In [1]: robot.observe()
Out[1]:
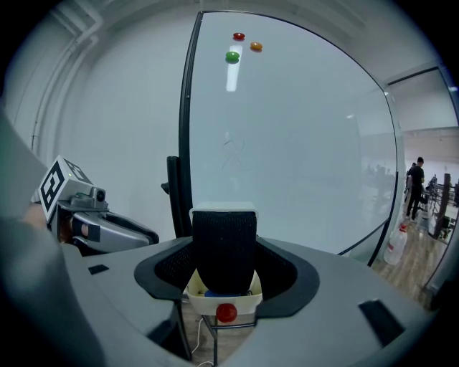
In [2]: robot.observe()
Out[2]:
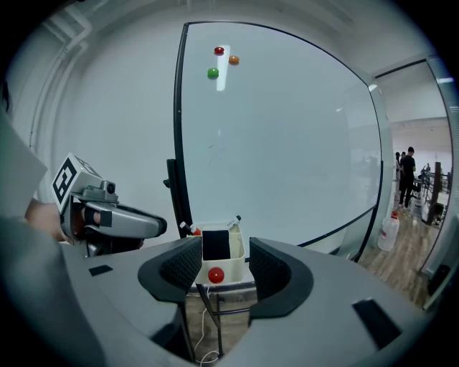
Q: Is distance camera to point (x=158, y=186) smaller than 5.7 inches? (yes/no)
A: No.
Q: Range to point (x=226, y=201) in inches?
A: 10.5
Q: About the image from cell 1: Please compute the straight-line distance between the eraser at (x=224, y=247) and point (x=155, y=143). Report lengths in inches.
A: 8.4
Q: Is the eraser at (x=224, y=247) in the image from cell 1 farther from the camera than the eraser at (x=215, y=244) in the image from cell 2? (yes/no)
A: No.
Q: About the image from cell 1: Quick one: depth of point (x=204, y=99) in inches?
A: 6.6
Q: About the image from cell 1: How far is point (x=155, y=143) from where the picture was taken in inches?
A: 7.0
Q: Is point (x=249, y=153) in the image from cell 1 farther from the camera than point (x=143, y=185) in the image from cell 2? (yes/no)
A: No.
